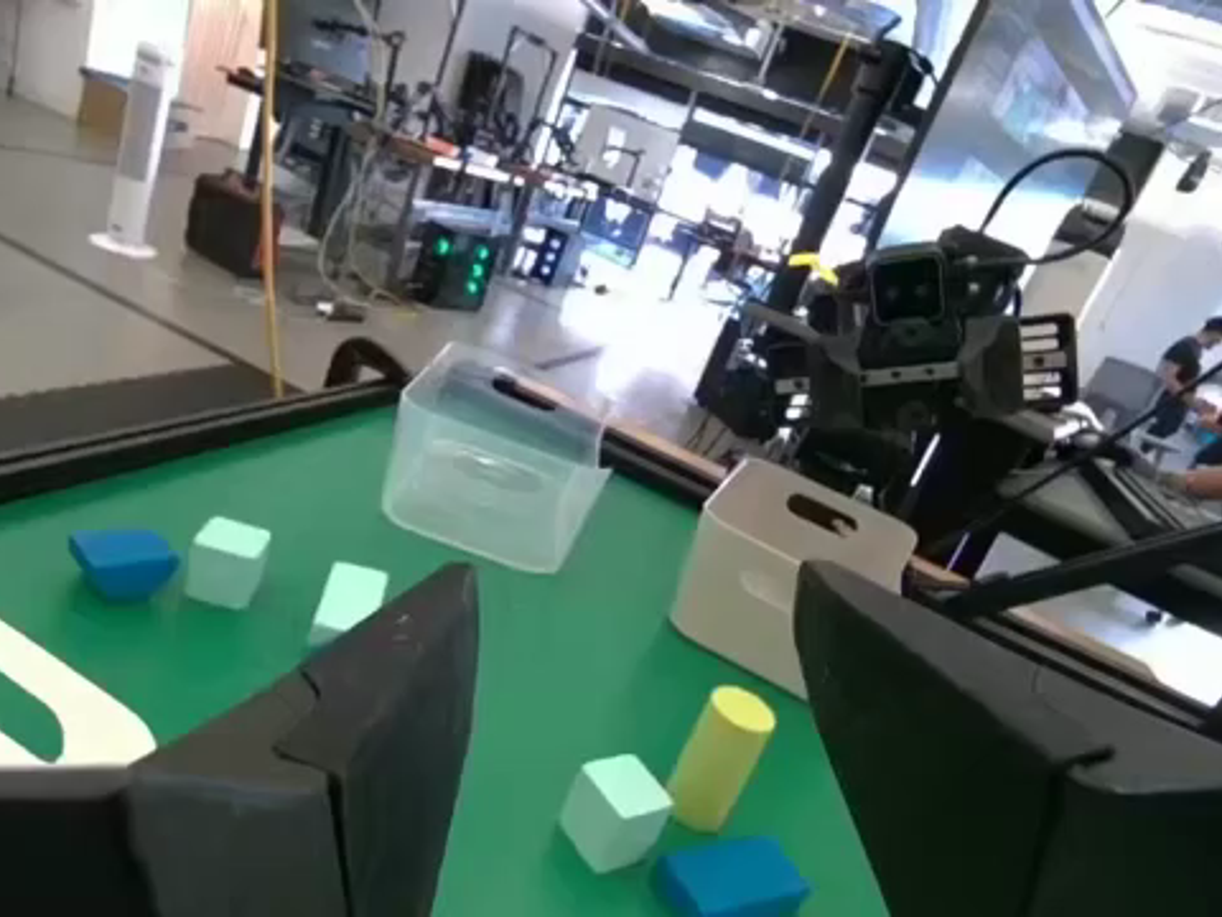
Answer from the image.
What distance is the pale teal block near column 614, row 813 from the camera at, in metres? roughly 0.321 m
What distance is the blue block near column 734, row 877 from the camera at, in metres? roughly 0.334 m
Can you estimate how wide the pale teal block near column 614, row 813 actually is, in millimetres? roughly 40 mm
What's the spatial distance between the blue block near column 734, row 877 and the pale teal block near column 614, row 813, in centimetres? roughly 6.0 cm
